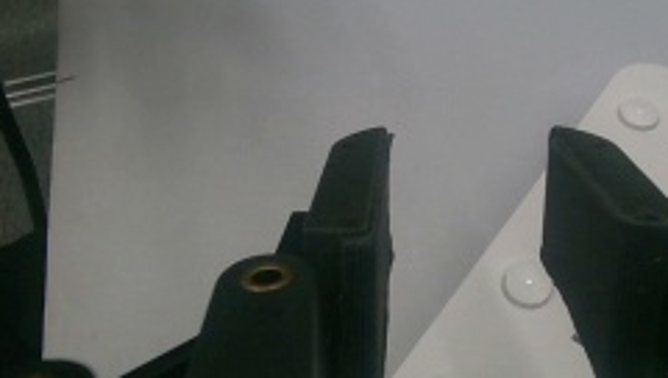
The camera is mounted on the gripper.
does the camera sit more than 4.8 inches from the surface at (647, 268)
Return JSON.
=> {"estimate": false}
does the camera sit more than 2 inches from the surface at (597, 157)
Return JSON.
=> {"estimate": true}
does the camera sit more than 4 inches from the surface at (516, 259)
Return JSON.
=> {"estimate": true}
does the camera sit more than 4.6 inches from the surface at (597, 170)
Return JSON.
=> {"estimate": false}
does the camera sit more than 8 inches from the surface at (193, 195)
Return JSON.
=> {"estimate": true}
